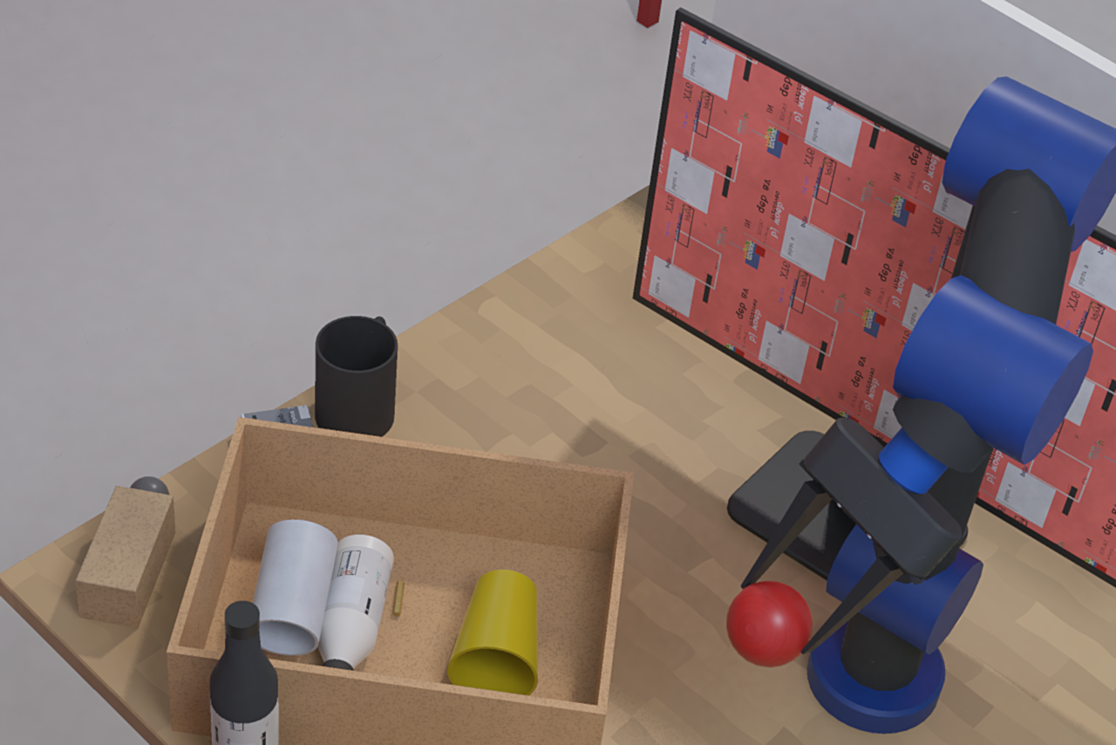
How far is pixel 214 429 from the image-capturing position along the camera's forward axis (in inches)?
133.29

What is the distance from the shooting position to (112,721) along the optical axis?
2.976 meters

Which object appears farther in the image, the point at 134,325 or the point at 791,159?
the point at 134,325

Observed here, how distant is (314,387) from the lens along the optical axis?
2.355 metres

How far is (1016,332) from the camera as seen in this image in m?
1.553

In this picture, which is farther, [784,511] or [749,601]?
[784,511]

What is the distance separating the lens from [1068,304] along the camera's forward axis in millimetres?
1926

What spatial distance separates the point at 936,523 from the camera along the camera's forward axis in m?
1.607

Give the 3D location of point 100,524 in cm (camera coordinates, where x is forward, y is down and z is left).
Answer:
(211.4, 15.0, 45.1)

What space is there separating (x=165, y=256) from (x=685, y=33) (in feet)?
5.895

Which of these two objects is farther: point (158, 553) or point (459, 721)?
point (158, 553)

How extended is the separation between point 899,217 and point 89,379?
1799mm

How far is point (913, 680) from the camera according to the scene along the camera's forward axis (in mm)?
2093

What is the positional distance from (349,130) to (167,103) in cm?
34.0

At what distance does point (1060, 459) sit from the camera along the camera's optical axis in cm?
203.1

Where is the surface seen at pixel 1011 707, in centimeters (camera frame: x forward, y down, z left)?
(212.4, 33.1, -44.9)

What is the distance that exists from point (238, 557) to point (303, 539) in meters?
0.143
